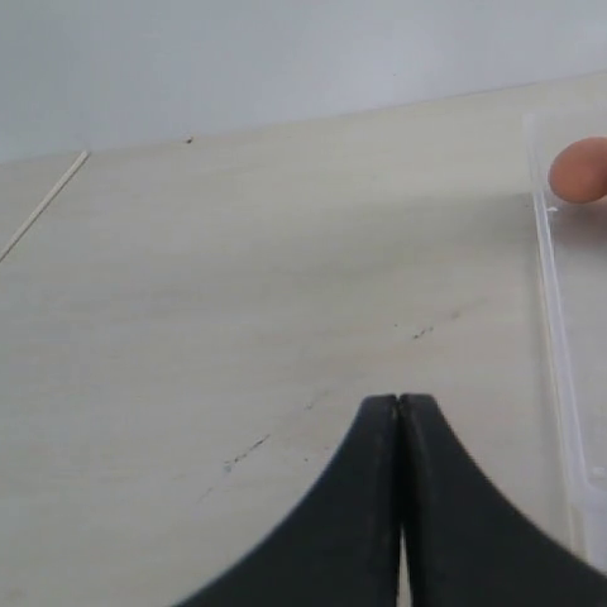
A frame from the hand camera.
Prompt: Estimate the distance between the camera and the brown egg at (586, 167). Give it in mm. Answer in JSON.
Response: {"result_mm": 413}

Prompt: Is the brown egg at (586, 167) sitting left or right of the fingertips? Answer in JSON.
Response: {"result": "right"}

